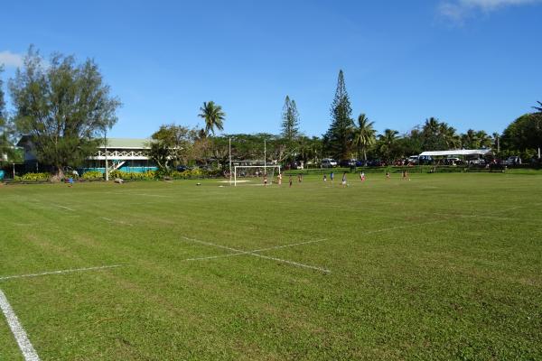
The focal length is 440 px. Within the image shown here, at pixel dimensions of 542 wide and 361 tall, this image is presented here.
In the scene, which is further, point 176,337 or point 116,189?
point 116,189

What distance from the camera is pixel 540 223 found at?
12.7 m

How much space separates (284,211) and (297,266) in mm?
10106

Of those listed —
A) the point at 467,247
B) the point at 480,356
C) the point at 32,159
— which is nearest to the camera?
the point at 480,356

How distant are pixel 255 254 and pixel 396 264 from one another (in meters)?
2.89

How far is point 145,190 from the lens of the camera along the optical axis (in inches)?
1575

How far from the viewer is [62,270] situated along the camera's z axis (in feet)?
26.6

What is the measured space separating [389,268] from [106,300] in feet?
15.3

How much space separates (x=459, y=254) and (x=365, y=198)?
15976 millimetres

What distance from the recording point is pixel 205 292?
21.4ft

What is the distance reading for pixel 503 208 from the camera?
56.9 feet

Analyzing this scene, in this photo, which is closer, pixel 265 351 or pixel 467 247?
pixel 265 351

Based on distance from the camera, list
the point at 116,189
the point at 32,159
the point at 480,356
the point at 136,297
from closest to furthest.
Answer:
1. the point at 480,356
2. the point at 136,297
3. the point at 116,189
4. the point at 32,159

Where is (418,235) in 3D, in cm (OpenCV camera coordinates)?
(379, 140, 1138)

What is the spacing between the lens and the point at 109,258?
9070mm

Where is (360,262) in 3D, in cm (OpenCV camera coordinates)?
(169, 154, 836)

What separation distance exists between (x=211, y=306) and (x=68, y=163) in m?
60.3

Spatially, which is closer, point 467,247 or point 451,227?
point 467,247

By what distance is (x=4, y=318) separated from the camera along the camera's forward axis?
557 cm

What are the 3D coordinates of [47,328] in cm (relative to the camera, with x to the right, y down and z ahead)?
(-263, 173, 521)

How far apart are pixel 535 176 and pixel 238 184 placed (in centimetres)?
3348

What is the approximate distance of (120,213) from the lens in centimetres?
1861

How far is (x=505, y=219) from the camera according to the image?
45.5 feet
